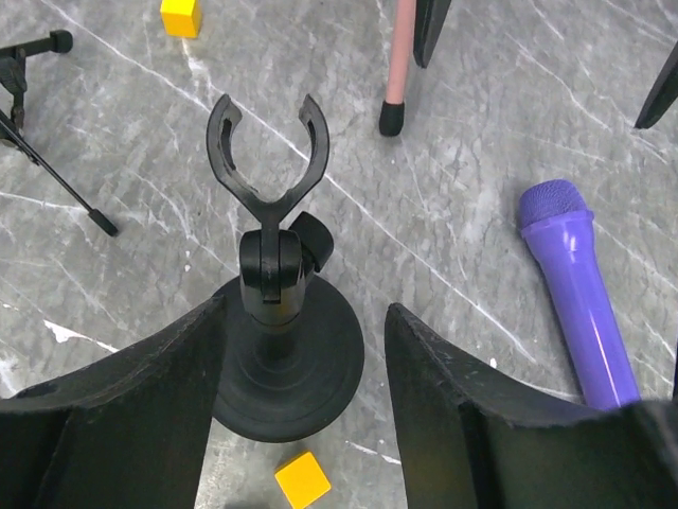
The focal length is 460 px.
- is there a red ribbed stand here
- no
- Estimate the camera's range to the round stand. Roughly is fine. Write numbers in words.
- two hundred ninety-six millimetres
